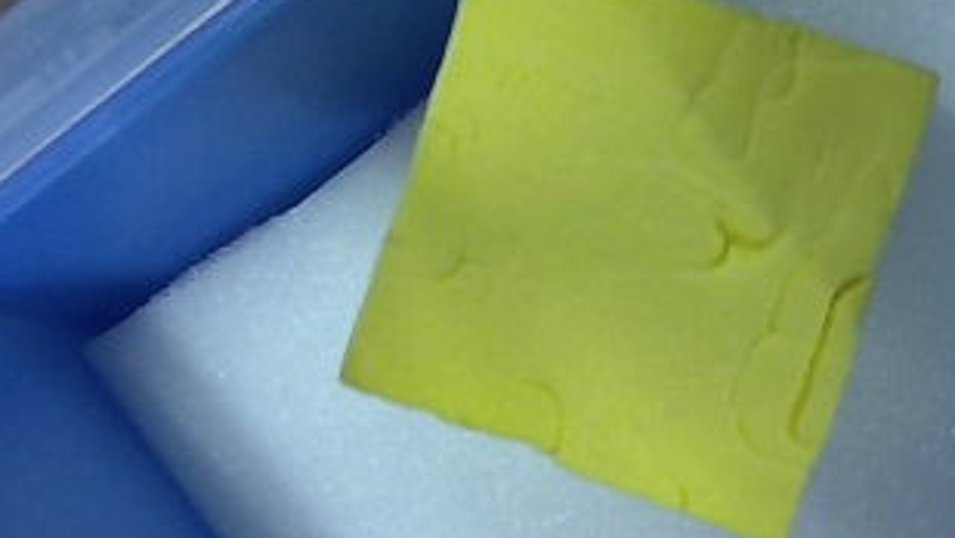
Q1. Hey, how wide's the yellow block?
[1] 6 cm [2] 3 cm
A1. 1

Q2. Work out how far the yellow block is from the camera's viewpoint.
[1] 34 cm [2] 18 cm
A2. 2

